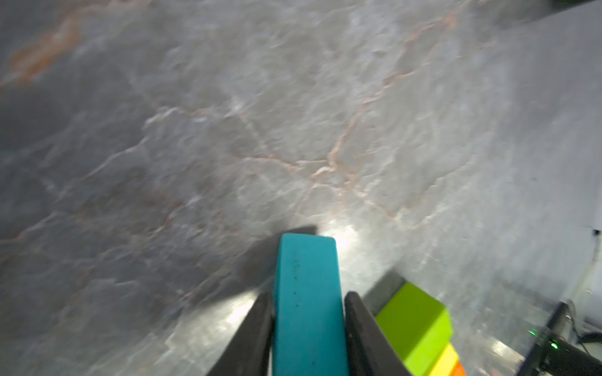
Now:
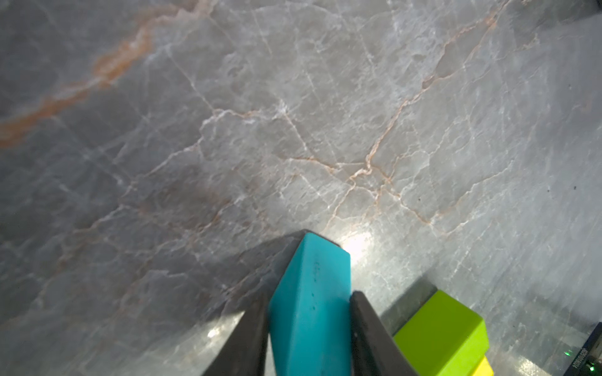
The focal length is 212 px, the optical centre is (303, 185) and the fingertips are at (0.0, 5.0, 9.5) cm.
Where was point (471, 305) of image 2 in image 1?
[439, 295]
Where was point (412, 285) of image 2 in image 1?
[381, 279]
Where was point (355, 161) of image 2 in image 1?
[317, 158]
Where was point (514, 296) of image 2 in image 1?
[481, 282]
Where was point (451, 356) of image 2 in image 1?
[417, 344]
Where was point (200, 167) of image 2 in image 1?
[145, 169]
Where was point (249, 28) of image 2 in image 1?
[194, 22]
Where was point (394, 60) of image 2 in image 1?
[354, 56]
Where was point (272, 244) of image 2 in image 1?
[232, 246]
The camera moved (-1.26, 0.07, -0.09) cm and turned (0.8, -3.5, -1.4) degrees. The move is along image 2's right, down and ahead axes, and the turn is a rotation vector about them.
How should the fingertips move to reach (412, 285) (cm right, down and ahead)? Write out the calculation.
Match in image 1: (381, 279)
Lens distortion: small
Without the rotation = (381, 279) rotated by (-0.8, 3.5, 1.4) degrees = (394, 287)
Parallax in x = 394 - 412 = -18 px
Pixels from centre = 394 - 303 = 91 px
Depth = (focal length * move right - pixels from centre * move ahead) / parallax = (212 * (-1.26) - 91 * (-0.09)) / (-18) = (-267.12 - (-8.19)) / (-18) = -258.93 / (-18) = 14.4 cm
Right of the camera: about 7.4 cm
Down from the camera: about 6.4 cm
From the fingertips = (right, down, depth) - fingertips = (7.4, 6.4, 14.4) - (0.0, 5.0, 9.5) = (7.4, 1.4, 4.9) cm
Between the fingers? no
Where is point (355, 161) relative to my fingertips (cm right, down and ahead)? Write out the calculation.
Match in image 1: (317, 158)
Lens distortion: small
Without the rotation = (317, 158) rotated by (-0.8, 3.5, 1.4) degrees = (331, 161)
Parallax in x = 331 - 355 = -24 px
Pixels from centre = 331 - 303 = 28 px
Depth = (focal length * move right - pixels from centre * move ahead) / parallax = (212 * (-1.26) - 28 * (-0.09)) / (-24) = (-267.12 - (-2.52)) / (-24) = -264.6 / (-24) = 11.0 cm
Right of the camera = (x - centre x) * depth / focal length = (355 - 303) * 11.0 / 212 = 2.7 cm
Down from the camera = (y - centre y) * depth / focal length = (161 - 185) * 11.0 / 212 = -1.2 cm
From the fingertips = (right, down, depth) - fingertips = (2.7, -1.2, 11.0) - (0.0, 5.0, 9.5) = (2.7, -6.2, 1.5) cm
Between the fingers? no
